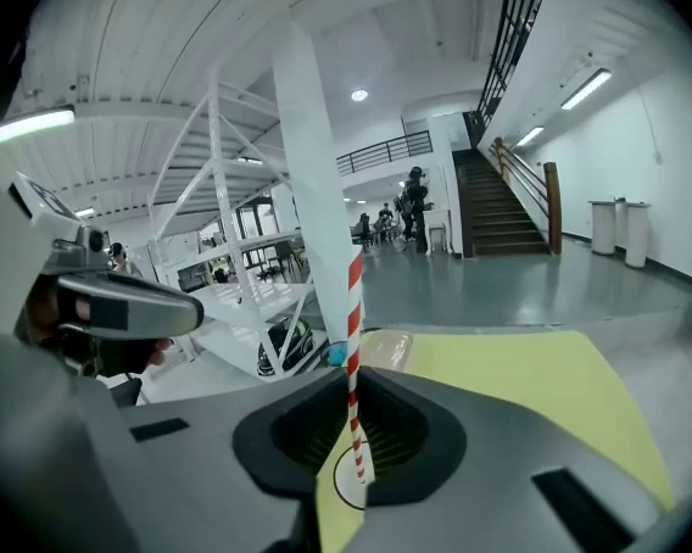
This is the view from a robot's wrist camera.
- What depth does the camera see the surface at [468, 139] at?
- It's roughly 4.823 metres from the lens.
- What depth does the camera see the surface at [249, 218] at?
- It's roughly 6.453 metres from the lens.
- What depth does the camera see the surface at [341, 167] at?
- It's roughly 6.349 metres from the lens.
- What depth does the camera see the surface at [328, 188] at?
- It's roughly 1.082 metres from the lens.
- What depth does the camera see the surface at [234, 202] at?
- It's roughly 1.545 metres from the lens.
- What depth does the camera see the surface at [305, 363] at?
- It's roughly 1.273 metres from the lens.
